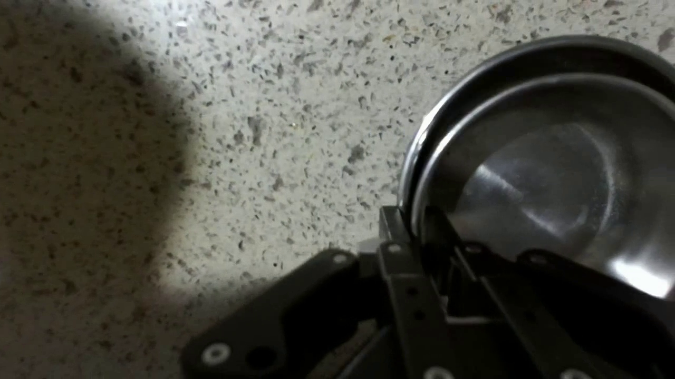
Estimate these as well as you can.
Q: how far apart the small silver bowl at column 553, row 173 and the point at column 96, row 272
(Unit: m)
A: 0.236 m
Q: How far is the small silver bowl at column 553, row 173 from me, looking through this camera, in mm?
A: 176 mm
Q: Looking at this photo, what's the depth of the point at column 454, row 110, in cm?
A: 15.8 cm
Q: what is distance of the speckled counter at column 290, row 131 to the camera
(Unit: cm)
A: 18.6 cm
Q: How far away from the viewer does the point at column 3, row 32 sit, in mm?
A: 182 mm
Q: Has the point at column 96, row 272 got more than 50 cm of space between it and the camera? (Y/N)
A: N
